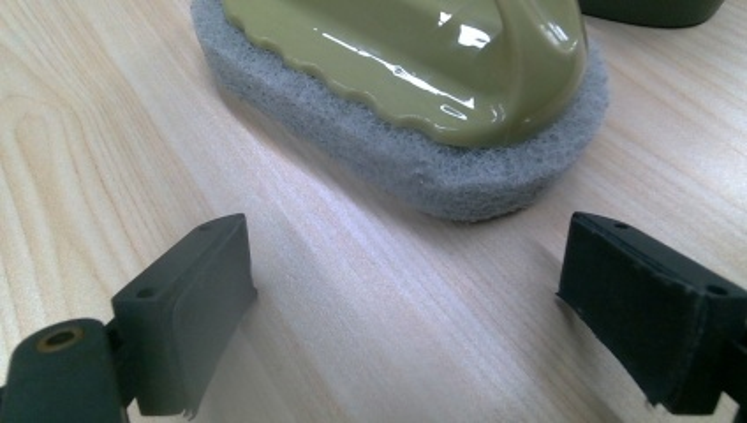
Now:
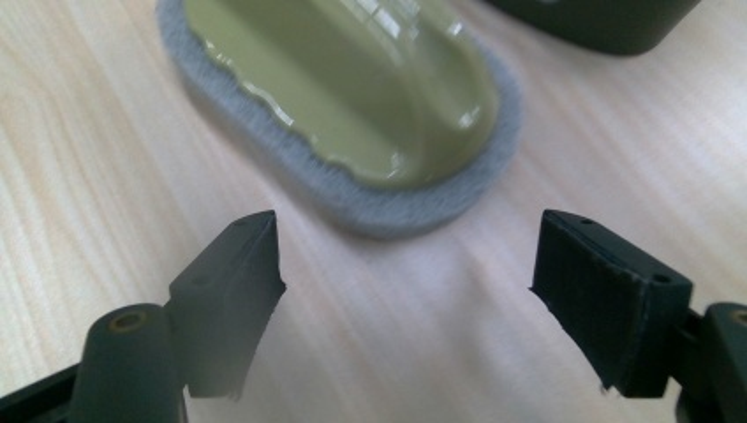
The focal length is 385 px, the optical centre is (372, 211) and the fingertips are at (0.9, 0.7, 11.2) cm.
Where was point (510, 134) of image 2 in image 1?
[598, 85]
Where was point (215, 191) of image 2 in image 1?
[257, 190]
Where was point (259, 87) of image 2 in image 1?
[309, 61]
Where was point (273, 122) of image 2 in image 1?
[328, 91]
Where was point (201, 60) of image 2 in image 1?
[241, 45]
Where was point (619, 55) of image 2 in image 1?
[676, 27]
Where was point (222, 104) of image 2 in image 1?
[266, 84]
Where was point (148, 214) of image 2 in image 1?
[178, 220]
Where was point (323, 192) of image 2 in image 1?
[396, 159]
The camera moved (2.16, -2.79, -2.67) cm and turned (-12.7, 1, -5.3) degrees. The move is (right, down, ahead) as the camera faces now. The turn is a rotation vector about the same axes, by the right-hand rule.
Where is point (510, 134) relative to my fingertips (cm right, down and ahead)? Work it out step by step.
Same point in image 1: (598, 85)
Lens distortion: small
Without the rotation = (598, 85) rotated by (12.7, -1, 5.3) degrees = (626, 8)
Disparity in y = 8 − 134 = -126 px
Pixels from centre = 8 − 211 = -203 px
Depth = (focal length × move down − pixels from centre × move ahead) / disparity = (385 × (-2.79) − (-203) × (-2.67)) / (-126) = (-1074.15 − 542.01) / (-126) = -1616.16 / (-126) = 12.8 cm
Right of the camera = (x − centre x) × depth / focal length = (510 − 372) × 12.8 / 385 = 4.6 cm
Down from the camera = (y − centre y) × depth / focal length = (134 − 211) × 12.8 / 385 = -2.6 cm
Offset = (right, down, depth) − fingertips = (4.6, -2.6, 12.8) − (0.9, 0.7, 11.2) = (3.7, -3.3, 1.6) cm
Between the fingers? no
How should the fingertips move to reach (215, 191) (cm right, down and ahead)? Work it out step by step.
Same point in image 1: (257, 190)
Lens distortion: small
Without the rotation = (257, 190) rotated by (12.7, -1, 5.3) degrees = (251, 90)
Disparity in y = 90 − 191 = -101 px
Pixels from centre = 90 − 211 = -121 px
Depth = (focal length × move down − pixels from centre × move ahead) / disparity = (385 × (-2.79) − (-121) × (-2.67)) / (-101) = (-1074.15 − 323.07) / (-101) = -1397.22 / (-101) = 13.8 cm
Right of the camera = (x − centre x) × depth / focal length = (215 − 372) × 13.8 / 385 = -5.6 cm
Down from the camera = (y − centre y) × depth / focal length = (191 − 211) × 13.8 / 385 = -0.7 cm
Offset = (right, down, depth) − fingertips = (-5.6, -0.7, 13.8) − (0.9, 0.7, 11.2) = (-6.5, -1.4, 2.6) cm
Between the fingers? no
